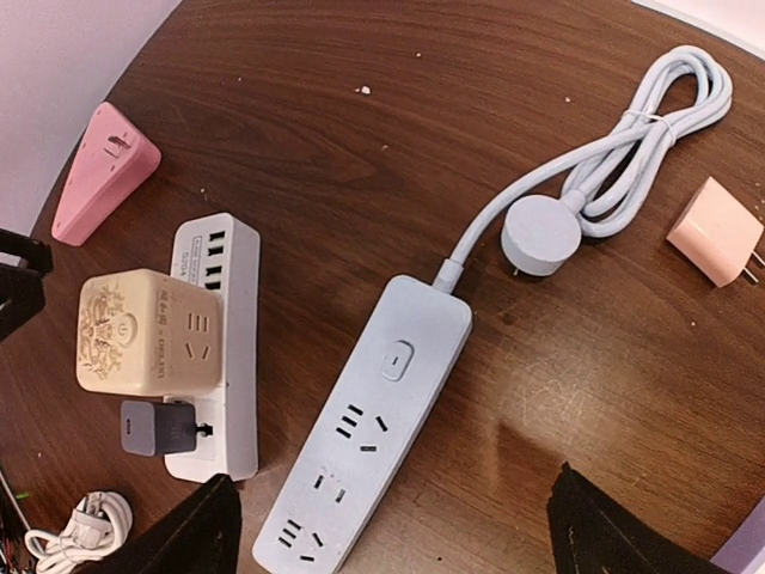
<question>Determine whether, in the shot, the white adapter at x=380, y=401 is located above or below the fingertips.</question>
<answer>The white adapter at x=380, y=401 appears above the fingertips in the shot.</answer>
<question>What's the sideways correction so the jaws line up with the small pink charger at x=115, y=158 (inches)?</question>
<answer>Around 9.4 in to the left.</answer>
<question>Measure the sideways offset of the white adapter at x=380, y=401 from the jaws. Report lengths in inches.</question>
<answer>0.2 in to the left or so.</answer>
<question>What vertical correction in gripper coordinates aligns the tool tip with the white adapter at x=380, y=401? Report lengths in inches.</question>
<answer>The up/down move of the end effector in its own frame that lines it up with the white adapter at x=380, y=401 is 1.3 in down.</answer>
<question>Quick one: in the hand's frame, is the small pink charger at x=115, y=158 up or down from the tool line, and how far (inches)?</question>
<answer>In gripper coordinates, the vertical correction needed to align with the small pink charger at x=115, y=158 is 2.9 in up.</answer>
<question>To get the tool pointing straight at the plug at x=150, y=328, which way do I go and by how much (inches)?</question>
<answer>About 4.1 in to the left and 0.3 in up.</answer>
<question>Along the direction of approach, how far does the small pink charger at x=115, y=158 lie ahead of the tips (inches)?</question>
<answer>Still 9.5 in.</answer>
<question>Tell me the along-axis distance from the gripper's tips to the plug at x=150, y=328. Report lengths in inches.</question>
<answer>Estimated 2.7 in.</answer>
